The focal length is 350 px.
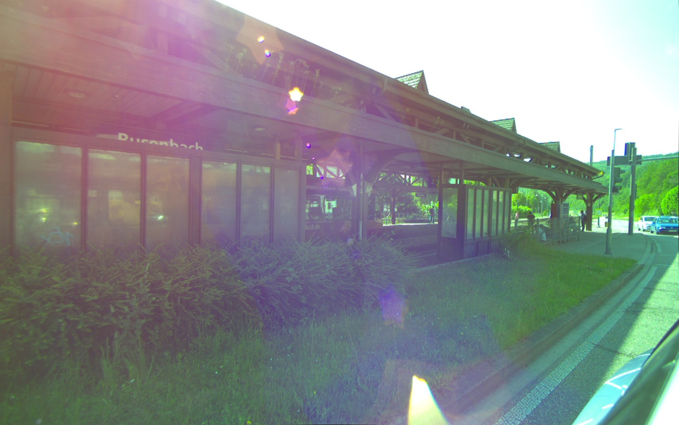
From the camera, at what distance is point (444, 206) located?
430 inches

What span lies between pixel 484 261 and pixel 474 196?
2.41 metres

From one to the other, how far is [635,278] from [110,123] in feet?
35.5

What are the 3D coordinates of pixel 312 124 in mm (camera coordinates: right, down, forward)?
(-342, -1248, 5430)

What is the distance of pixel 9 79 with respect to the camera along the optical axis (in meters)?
3.87

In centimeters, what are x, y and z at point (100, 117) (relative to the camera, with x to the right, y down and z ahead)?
(-372, -139, 559)

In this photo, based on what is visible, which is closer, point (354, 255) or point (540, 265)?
point (354, 255)

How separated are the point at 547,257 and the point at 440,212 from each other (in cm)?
313

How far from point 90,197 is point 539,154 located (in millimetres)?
20686

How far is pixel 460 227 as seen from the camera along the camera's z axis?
1051 centimetres

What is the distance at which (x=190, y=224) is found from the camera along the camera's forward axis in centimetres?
468

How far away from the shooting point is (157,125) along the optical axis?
5675 mm

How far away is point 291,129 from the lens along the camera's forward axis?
20.2 feet

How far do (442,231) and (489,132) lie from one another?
25.7ft

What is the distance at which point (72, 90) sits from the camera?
402 cm

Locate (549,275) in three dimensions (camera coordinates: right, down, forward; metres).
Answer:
(4.48, 1.34, 7.35)

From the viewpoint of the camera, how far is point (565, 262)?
9.04 meters

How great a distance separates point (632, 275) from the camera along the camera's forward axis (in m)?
8.01

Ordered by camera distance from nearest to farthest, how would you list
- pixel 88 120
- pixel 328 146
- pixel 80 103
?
pixel 80 103 < pixel 88 120 < pixel 328 146

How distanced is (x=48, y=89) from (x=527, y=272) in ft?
28.9

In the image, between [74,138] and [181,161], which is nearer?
[74,138]

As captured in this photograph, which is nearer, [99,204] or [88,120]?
[99,204]

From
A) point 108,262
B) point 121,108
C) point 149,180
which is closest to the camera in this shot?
point 108,262
